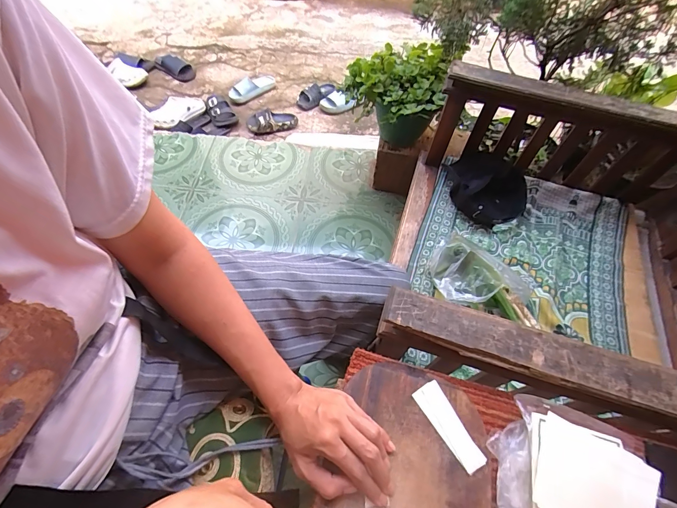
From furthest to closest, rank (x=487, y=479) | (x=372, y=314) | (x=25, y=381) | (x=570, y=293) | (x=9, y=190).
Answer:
(x=570, y=293) → (x=372, y=314) → (x=487, y=479) → (x=25, y=381) → (x=9, y=190)

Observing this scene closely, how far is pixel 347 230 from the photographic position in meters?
1.185

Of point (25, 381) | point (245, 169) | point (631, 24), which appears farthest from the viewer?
point (245, 169)

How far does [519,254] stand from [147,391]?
78.7cm

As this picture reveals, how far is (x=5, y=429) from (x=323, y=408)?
0.253 m

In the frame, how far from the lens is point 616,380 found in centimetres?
41.5

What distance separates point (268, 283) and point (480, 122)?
0.714 meters

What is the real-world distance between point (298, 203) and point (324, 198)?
95 millimetres

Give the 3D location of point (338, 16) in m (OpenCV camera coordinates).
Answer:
(-0.002, -1.690, 2.423)

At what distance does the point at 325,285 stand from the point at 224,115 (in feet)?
4.607

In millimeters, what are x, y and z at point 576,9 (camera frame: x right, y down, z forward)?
(546, -559, 778)

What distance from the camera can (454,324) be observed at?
0.442 m

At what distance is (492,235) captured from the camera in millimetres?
829

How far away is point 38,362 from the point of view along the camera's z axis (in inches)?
9.02

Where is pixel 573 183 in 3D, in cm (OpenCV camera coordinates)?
(64.0, -19.2, 92.3)

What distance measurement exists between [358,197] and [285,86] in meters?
0.990

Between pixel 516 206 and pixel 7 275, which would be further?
pixel 516 206

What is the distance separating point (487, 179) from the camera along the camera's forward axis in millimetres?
900

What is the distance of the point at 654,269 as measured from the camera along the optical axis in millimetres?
839

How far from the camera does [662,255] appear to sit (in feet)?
2.736

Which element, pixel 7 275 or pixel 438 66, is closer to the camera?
pixel 7 275

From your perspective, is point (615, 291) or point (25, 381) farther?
point (615, 291)

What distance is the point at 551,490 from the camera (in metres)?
0.363
